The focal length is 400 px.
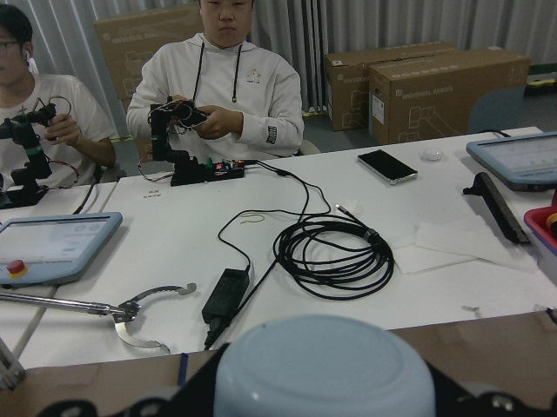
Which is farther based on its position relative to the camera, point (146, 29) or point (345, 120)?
point (345, 120)

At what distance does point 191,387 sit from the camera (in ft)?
0.381

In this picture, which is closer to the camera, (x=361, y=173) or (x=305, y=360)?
(x=305, y=360)

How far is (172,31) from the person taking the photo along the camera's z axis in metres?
2.479

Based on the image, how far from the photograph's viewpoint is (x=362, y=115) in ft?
9.348

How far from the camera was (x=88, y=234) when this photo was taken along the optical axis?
0.855 metres

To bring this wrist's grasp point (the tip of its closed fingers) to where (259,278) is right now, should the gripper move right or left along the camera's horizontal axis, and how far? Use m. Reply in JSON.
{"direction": "left", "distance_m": 0.054}

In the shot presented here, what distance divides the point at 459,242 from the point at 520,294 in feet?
0.469

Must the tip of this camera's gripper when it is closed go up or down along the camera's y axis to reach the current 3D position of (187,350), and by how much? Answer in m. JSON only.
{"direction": "down", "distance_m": 0.163}

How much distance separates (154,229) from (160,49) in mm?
759

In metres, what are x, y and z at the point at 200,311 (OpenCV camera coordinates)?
(-0.141, 0.180, 0.685)

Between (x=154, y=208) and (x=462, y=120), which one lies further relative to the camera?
(x=462, y=120)

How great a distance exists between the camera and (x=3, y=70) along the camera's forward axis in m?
1.196

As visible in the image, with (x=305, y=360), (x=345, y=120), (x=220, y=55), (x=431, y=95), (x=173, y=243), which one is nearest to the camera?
(x=305, y=360)

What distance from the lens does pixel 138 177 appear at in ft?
3.677

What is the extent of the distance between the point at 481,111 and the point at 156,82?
2.077 m

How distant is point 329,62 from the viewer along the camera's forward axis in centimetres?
281.9

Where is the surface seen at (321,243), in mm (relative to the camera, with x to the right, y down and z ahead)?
(76, 75, 800)

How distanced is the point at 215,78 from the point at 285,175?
1.675ft

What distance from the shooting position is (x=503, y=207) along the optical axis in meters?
0.784

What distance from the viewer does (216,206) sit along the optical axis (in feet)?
3.130

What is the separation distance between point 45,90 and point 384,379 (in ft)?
4.967

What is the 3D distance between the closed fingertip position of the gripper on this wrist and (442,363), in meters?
0.385

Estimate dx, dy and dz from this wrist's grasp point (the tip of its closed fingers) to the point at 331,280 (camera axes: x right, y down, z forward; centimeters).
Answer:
(7.3, 7.0, 54.7)

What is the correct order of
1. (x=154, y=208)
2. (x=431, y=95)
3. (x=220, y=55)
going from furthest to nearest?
(x=431, y=95), (x=220, y=55), (x=154, y=208)

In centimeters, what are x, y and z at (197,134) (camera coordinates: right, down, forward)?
(-28.1, -23.5, 131.4)

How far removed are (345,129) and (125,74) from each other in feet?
4.996
